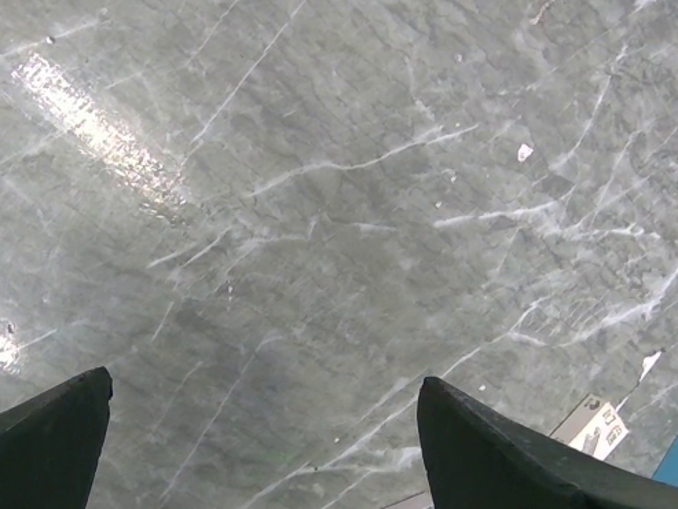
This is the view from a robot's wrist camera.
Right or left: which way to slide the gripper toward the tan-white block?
right
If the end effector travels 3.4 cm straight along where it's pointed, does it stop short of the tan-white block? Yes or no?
Yes.
